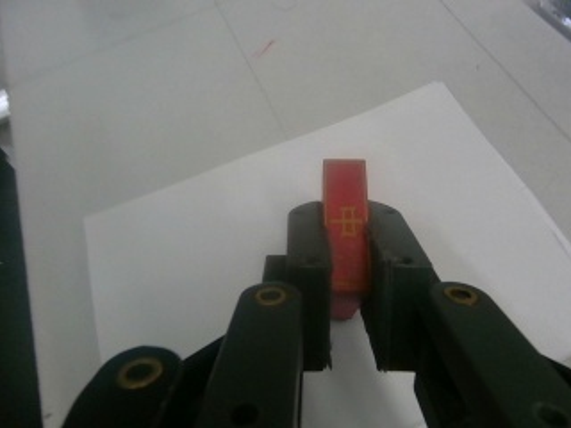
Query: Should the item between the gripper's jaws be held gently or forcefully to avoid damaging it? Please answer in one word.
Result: Gently
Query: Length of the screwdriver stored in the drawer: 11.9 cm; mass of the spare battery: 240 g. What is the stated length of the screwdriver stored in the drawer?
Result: The stated length of the screwdriver is 11.9 cm.
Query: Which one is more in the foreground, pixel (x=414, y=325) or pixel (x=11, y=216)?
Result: Pixel (x=414, y=325).
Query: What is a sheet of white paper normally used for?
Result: A sheet of white paper is normally used for writing, drawing or printing.
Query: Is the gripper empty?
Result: No, the gripper's jaws are closed around an object.
